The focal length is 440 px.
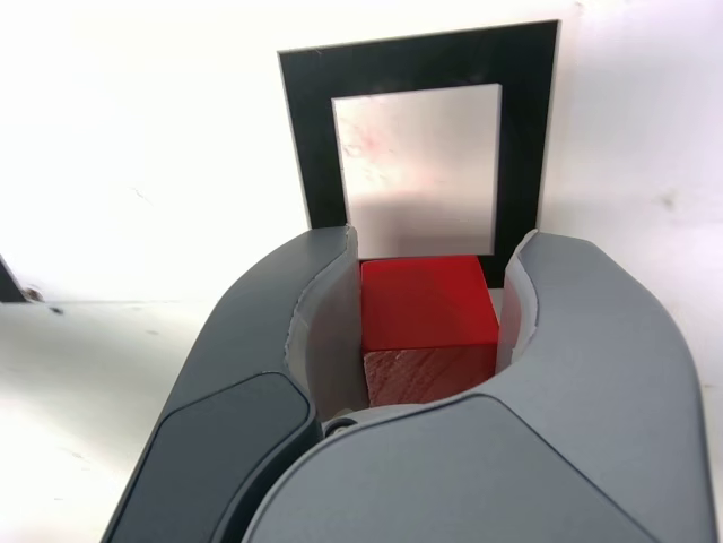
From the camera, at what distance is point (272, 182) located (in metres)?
0.188

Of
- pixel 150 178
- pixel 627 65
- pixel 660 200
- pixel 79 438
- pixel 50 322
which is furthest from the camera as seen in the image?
pixel 79 438

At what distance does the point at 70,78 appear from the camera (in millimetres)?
175

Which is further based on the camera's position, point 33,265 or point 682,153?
point 33,265

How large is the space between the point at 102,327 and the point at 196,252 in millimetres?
86

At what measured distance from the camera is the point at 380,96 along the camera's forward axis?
0.539 ft

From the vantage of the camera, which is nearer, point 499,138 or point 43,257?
point 499,138

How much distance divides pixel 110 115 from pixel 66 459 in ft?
0.910

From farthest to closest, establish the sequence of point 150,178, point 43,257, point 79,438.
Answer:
point 79,438, point 43,257, point 150,178

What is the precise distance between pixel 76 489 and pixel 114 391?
14.0cm

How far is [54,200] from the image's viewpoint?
20.7cm

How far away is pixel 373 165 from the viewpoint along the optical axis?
0.585 ft

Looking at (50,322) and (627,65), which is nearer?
(627,65)

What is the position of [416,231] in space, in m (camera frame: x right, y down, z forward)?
(0.025, -0.018, 0.191)

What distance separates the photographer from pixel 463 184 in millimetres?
178

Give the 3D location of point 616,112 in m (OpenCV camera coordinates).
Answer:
(0.093, -0.057, 0.157)

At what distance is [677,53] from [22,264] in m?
0.303

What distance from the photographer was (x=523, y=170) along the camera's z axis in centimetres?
17.2

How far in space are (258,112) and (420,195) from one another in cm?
7.3

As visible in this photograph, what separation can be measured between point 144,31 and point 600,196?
18.5 cm

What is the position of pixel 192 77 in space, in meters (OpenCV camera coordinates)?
(-0.064, -0.075, 0.169)

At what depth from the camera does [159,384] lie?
26.6 cm

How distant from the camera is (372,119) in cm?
16.9
